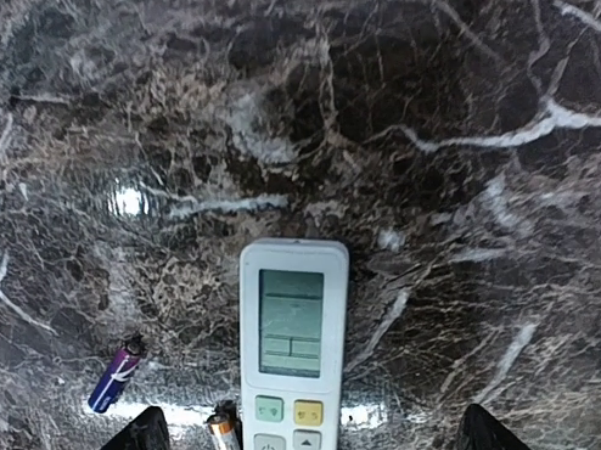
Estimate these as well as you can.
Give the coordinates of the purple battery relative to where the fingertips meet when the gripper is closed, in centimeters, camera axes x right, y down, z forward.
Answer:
(-8.3, 1.4, 6.3)
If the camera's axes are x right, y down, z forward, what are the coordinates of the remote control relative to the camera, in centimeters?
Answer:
(-0.6, 5.5, 13.7)
